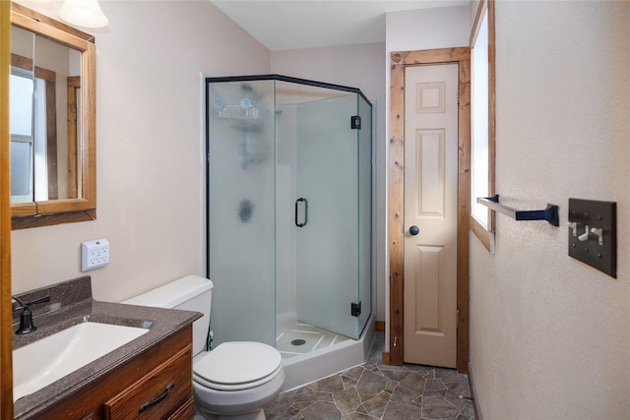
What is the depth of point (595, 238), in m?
0.641
